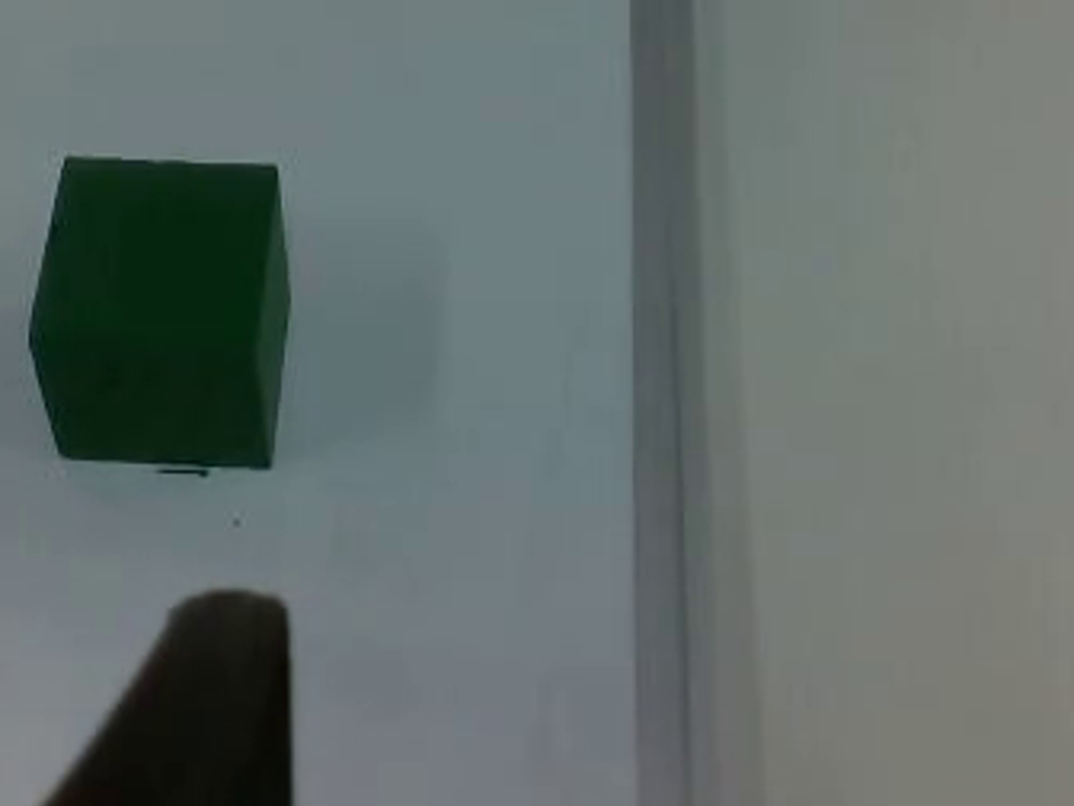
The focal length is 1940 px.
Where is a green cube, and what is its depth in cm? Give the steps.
Location: (161, 315)
Edges: (151, 462), (168, 165)
Span in pixels = √((168 − 151)² + (462 − 165)²) = 297 px
True span ≈ 6.6 cm
Distance from the camera = focal length × true span / span in pixels = 1940 × 6.6 / 297 = 43.1 cm
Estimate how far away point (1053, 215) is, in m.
0.48
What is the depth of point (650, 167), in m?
0.49
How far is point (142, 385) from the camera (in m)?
0.41
